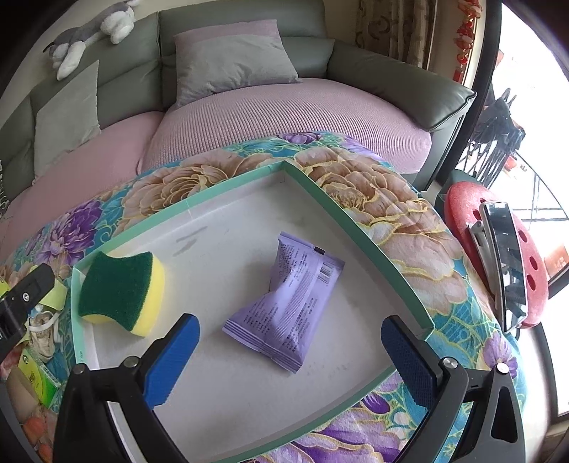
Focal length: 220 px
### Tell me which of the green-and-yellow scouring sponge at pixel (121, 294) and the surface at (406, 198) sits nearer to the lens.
The green-and-yellow scouring sponge at pixel (121, 294)

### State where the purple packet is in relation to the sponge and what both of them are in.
Right of the sponge, both in the tray

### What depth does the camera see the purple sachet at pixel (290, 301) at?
6.1 in

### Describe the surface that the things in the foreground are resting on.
They are on a table covered with a colourful floral cloth, in front of a cushioned corner sofa.

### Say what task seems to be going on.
Two grippers seem to be about to pick up or move items in a shallow tray.

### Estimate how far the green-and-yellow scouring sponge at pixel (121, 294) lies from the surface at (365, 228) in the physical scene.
9.5 in

